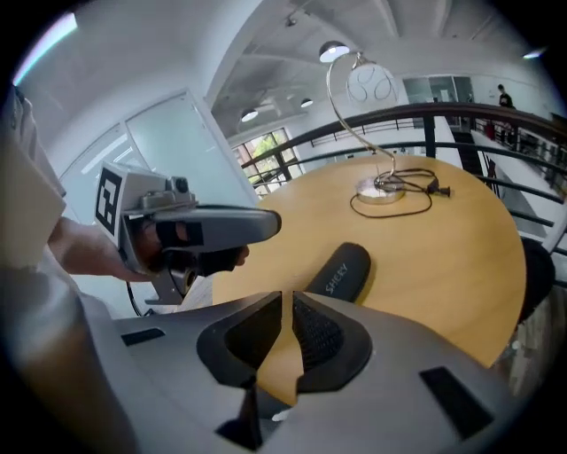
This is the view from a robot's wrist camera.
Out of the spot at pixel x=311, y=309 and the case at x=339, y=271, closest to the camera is the spot at pixel x=311, y=309.
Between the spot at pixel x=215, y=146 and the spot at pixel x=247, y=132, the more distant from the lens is the spot at pixel x=247, y=132.
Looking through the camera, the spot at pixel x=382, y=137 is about 3.65 m away.
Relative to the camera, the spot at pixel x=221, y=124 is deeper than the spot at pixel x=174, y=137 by 2.11 m.
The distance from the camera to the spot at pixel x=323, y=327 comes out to 0.07 m.
